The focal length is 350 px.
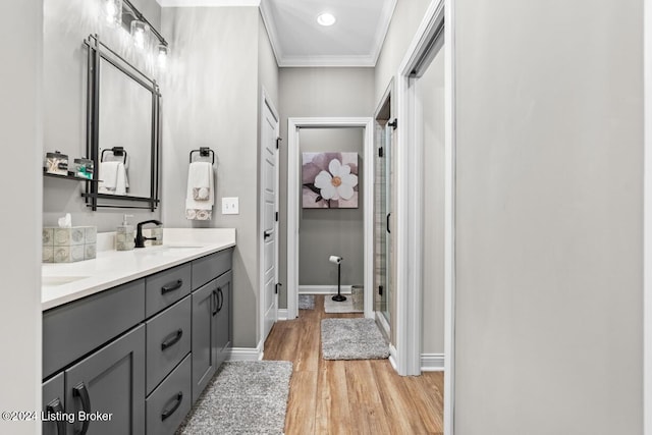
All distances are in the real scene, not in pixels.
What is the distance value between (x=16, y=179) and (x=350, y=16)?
115 inches

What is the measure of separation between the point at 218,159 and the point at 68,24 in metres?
1.09

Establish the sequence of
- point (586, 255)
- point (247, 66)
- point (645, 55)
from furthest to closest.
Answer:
point (247, 66), point (586, 255), point (645, 55)

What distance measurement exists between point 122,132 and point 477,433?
90.2 inches

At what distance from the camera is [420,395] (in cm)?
205

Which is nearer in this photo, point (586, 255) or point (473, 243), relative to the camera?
point (586, 255)

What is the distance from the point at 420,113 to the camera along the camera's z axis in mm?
2289

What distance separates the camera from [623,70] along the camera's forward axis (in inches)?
23.3

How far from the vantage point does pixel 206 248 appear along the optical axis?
2.02 meters

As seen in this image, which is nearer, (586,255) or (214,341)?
(586,255)

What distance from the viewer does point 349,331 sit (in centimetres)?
314

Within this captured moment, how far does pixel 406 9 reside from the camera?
2.19 m

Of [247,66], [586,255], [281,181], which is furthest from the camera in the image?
[281,181]

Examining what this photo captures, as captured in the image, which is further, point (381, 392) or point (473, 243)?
point (381, 392)

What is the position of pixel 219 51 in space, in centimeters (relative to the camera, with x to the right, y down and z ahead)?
(-77, -120, 250)

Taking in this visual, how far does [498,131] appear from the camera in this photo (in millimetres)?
1006

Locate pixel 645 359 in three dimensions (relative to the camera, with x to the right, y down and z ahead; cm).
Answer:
(50, 22, 54)

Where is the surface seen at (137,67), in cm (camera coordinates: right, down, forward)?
(-121, -96, 221)

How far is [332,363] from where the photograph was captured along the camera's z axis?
2.50 metres

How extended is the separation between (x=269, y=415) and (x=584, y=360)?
156cm

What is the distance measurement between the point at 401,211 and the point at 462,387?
1.22 metres

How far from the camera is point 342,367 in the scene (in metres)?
2.43

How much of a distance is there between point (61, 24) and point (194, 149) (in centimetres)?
101
